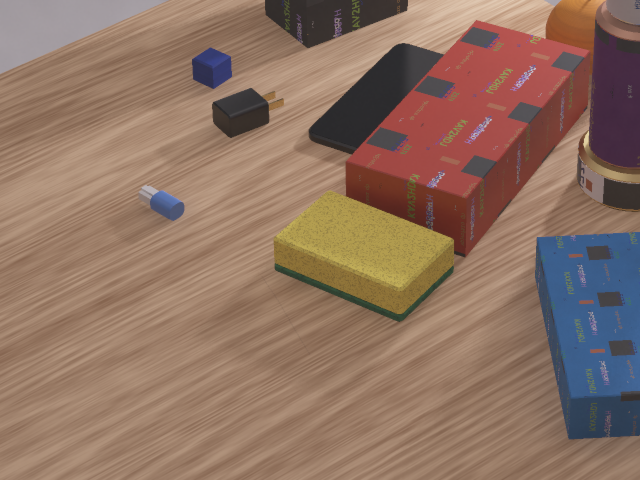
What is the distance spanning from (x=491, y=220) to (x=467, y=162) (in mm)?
54

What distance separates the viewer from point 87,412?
5.590 feet

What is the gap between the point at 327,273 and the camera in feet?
5.879

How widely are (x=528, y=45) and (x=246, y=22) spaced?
27.0 cm

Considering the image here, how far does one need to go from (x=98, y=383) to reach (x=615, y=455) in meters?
0.363

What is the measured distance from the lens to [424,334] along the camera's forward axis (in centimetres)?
176.4

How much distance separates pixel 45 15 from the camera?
3.485 m

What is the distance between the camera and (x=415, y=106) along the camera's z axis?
1.894m

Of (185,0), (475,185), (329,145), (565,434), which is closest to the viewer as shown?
(565,434)

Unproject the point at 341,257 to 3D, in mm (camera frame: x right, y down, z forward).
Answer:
(16, 13, 1787)

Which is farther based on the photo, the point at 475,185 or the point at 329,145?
the point at 329,145

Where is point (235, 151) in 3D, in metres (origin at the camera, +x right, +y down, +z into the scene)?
(-0.067, -0.070, 1.949)

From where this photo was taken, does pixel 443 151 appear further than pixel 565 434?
Yes

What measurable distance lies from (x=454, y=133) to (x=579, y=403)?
0.966ft

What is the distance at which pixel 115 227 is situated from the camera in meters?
1.872

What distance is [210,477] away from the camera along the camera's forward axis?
1649mm

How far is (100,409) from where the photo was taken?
170.6 cm
